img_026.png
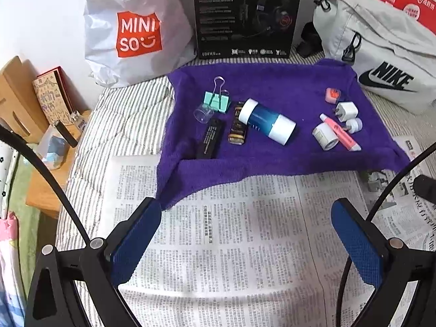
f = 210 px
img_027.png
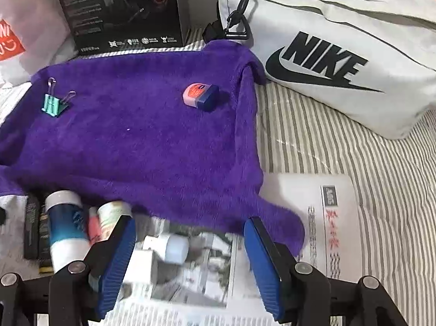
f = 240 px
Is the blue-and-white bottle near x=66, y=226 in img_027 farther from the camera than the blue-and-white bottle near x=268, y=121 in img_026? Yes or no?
No.
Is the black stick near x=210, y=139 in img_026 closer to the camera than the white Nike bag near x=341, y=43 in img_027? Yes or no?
No.
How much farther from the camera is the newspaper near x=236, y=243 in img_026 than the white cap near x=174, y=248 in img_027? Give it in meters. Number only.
0.046
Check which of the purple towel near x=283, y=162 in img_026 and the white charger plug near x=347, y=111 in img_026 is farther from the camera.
white charger plug
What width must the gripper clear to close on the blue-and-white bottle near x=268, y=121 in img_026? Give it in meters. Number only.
0.033
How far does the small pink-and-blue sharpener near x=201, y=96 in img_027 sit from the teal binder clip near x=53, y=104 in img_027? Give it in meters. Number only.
0.211
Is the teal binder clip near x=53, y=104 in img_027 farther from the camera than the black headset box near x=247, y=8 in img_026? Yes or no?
No.
